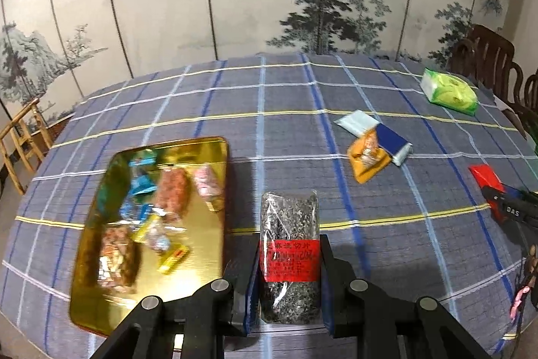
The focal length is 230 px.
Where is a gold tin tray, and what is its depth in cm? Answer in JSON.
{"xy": [206, 227], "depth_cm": 25.2}
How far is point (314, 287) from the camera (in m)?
0.09
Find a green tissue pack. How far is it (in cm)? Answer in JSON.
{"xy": [446, 90], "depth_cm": 41.2}
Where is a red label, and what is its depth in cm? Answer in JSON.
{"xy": [284, 260], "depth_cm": 9.1}
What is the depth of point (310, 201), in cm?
10.3
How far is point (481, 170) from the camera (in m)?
0.30
